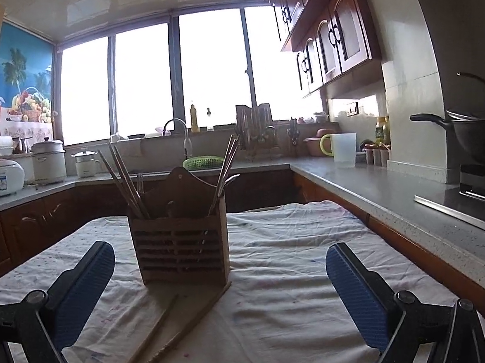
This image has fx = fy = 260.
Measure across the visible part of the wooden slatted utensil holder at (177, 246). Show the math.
Real span ~ 19.2 cm
Edge pixels: (176, 168), (179, 283)
Span in pixels = sqrt((179 - 176)**2 + (283 - 168)**2) = 115 px
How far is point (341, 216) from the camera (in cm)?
60.4
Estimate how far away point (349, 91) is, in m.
1.611
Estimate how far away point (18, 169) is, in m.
1.178
